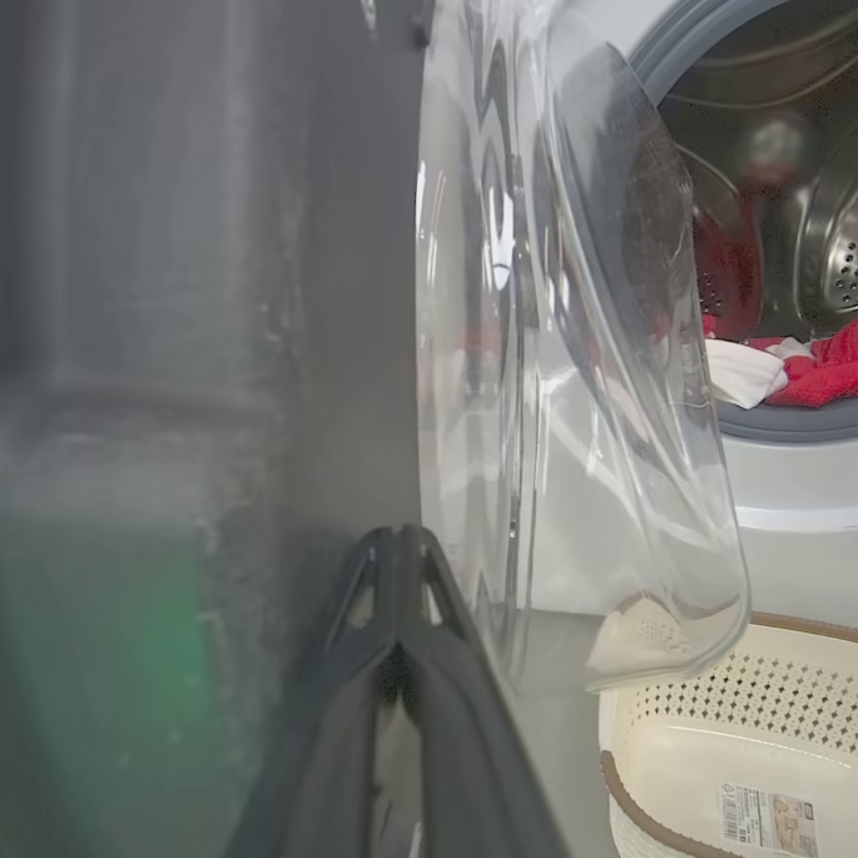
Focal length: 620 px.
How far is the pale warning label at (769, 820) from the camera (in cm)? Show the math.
Real size: about 7.6 cm
Endpoints: (720, 810), (816, 830)
Apparent size = sqrt((816 - 720)^2 + (830 - 810)^2) = 98 px
Distance from the camera = focal length * real size / apparent size = 620 * 7.6 / 98 = 48.1 cm
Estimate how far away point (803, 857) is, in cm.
47.4
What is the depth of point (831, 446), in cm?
45.8
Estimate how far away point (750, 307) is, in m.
0.76
